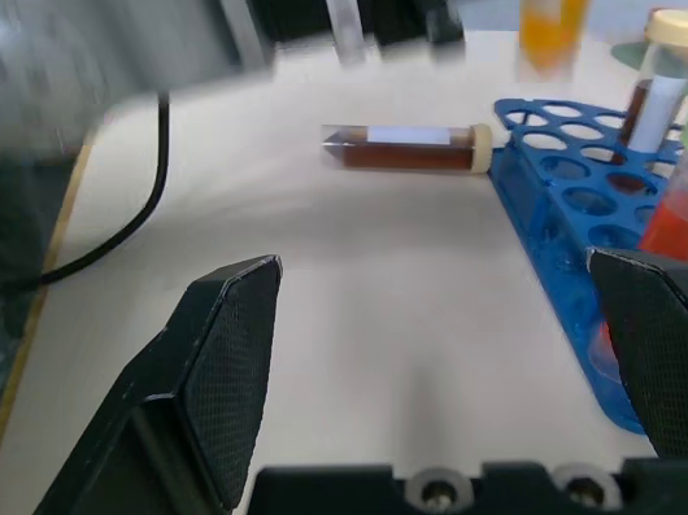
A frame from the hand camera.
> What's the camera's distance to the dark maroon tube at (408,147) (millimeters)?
334 mm
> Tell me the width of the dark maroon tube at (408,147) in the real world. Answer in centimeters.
2.8 cm
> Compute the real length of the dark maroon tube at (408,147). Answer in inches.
4.2 in
